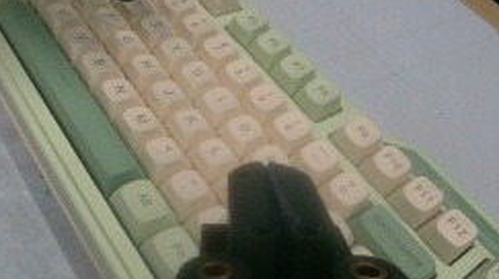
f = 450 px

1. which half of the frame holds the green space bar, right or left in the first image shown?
Left
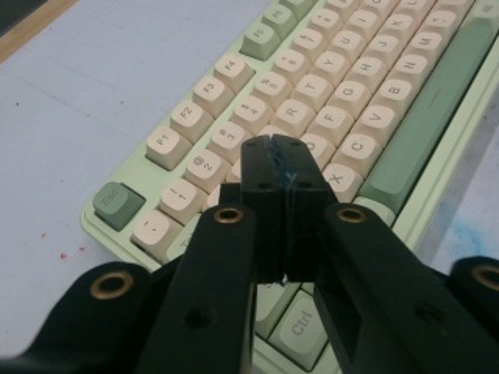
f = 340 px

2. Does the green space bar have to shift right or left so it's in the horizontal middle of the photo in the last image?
Left
